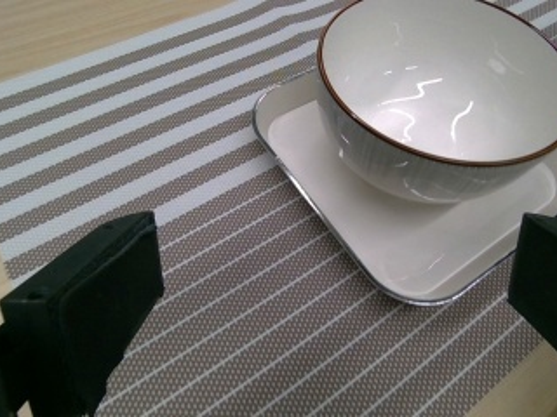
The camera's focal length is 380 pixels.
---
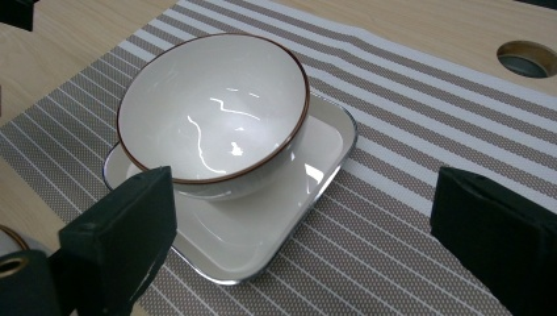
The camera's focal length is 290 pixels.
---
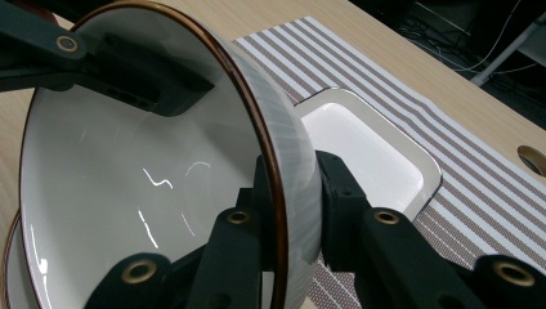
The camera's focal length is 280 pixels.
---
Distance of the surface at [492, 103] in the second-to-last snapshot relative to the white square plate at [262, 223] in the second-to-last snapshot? 20.9 cm
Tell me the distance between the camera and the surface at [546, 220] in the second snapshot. 6.0 cm
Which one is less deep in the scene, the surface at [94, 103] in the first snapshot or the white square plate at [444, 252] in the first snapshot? the white square plate at [444, 252] in the first snapshot
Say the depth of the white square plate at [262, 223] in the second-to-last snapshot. 19.5 cm
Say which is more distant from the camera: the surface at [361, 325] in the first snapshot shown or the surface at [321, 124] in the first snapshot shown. the surface at [321, 124] in the first snapshot shown
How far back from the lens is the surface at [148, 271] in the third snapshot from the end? 9.0 cm
